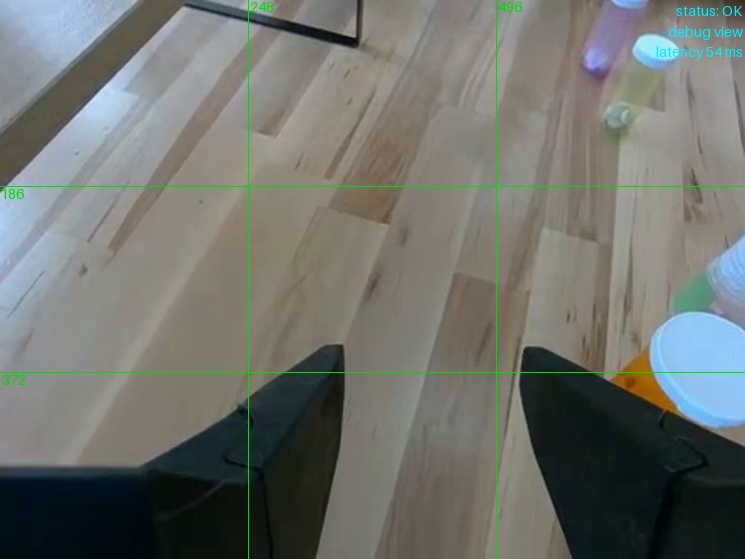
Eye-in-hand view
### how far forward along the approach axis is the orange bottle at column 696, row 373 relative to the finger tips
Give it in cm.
6.9 cm.

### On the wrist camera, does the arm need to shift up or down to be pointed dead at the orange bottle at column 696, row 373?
Down.

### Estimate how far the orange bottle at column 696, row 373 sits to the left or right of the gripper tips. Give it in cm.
Right: 10.2 cm.

